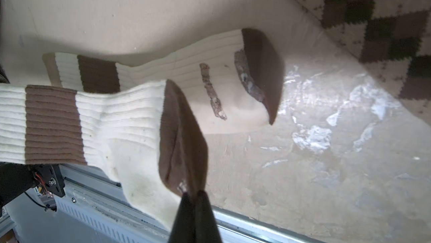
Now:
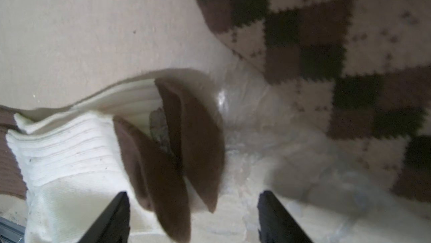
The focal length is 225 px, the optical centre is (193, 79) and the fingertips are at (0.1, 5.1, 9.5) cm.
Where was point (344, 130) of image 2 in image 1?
[371, 56]
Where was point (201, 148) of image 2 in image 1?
[271, 76]
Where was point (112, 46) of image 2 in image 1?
[210, 8]
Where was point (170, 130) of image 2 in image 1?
[250, 63]
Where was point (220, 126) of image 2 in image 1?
[284, 62]
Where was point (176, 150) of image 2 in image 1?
[254, 76]
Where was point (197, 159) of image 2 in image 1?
[268, 83]
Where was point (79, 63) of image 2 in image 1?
[180, 21]
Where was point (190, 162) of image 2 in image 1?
[263, 84]
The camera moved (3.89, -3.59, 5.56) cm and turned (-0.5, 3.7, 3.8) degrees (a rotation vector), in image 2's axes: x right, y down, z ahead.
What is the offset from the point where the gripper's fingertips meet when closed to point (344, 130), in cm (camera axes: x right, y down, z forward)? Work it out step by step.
In image 1: (371, 56)
Lens distortion: small
With the camera's turn undone = (371, 56) rotated by (0.5, -3.7, -3.8) degrees = (347, 44)
Parallax in y = 44 - 130 = -86 px
Pixels from centre = 44 - 79 = -35 px
Depth = (focal length * move down - pixels from centre * move ahead) / parallax = (225 * (-3.59) - (-35) * 5.56) / (-86) = (-807.75 - (-194.6)) / (-86) = -613.15 / (-86) = 7.1 cm
Right of the camera = (x - centre x) * depth / focal length = (344 - 193) * 7.1 / 225 = 4.8 cm
Down from the camera = (y - centre y) * depth / focal length = (130 - 79) * 7.1 / 225 = 1.6 cm
Offset = (right, down, depth) - fingertips = (4.8, 1.6, 7.1) - (0.1, 5.1, 9.5) = (4.7, -3.5, -2.4) cm
If I closed now, would that point be between the fingertips? no
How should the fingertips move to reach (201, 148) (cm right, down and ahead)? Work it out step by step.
In image 1: (271, 76)
Lens distortion: small
With the camera's turn undone = (271, 76) rotated by (0.5, -3.7, -3.8) degrees = (255, 70)
Parallax in y = 70 - 148 = -78 px
Pixels from centre = 70 - 79 = -9 px
Depth = (focal length * move down - pixels from centre * move ahead) / parallax = (225 * (-3.59) - (-9) * 5.56) / (-78) = (-807.75 - (-50.04)) / (-78) = -757.71 / (-78) = 9.7 cm
Right of the camera ≈ 0.3 cm
Down from the camera ≈ 2.7 cm
Offset = (right, down, depth) - fingertips = (0.3, 2.7, 9.7) - (0.1, 5.1, 9.5) = (0.2, -2.4, 0.2) cm
If I closed now, would that point be between the fingertips? no
